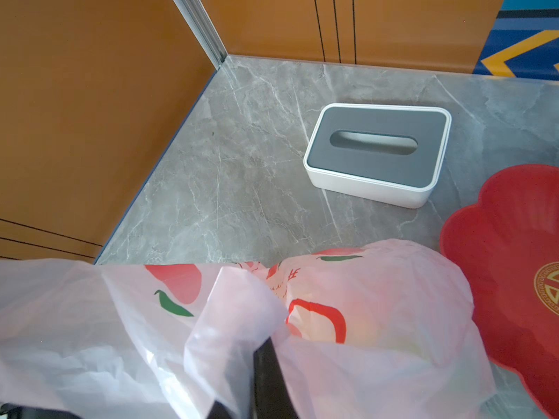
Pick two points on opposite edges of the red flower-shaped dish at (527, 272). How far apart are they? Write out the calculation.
Real span ≈ 21.0 cm
Edges: (519, 165), (519, 377)
Span in the image = 377 − 165 = 212 px
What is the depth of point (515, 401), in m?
0.248
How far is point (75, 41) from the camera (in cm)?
47.2
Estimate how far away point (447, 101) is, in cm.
38.7
